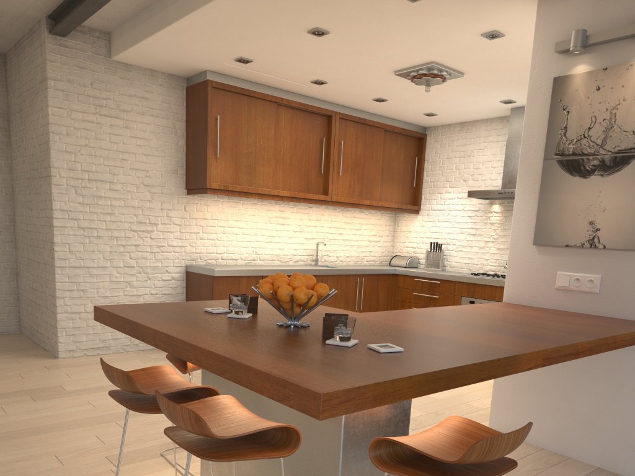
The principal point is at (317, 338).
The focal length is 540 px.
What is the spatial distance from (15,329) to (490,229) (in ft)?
19.2

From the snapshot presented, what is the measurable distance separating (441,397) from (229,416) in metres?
3.02

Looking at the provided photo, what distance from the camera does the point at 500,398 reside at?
12.4ft

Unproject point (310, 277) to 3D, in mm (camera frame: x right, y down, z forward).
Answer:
(-30, -258, 2294)

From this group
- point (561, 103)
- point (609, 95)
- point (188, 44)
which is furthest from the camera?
point (188, 44)

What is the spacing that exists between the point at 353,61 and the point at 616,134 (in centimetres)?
253

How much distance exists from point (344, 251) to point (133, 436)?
181 inches

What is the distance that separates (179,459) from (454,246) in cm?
520

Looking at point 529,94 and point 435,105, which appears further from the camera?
point 435,105

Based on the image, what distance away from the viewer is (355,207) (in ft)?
22.2

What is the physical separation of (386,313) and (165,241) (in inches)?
141

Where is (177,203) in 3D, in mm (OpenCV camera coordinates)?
(-1476, -1427, 5708)

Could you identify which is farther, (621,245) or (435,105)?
(435,105)

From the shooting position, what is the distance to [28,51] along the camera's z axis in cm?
511

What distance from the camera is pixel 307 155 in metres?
6.22

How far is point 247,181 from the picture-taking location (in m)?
5.72

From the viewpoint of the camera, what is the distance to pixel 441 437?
1.82m

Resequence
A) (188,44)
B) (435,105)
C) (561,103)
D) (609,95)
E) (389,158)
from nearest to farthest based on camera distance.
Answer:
(609,95)
(561,103)
(188,44)
(435,105)
(389,158)

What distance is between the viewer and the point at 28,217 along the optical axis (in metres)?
5.63

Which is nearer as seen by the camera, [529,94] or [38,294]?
[529,94]

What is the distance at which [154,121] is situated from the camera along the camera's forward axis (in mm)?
5396

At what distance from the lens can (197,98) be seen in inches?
212

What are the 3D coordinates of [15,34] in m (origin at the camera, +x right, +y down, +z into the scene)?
(-2.89, -2.91, 5.17)
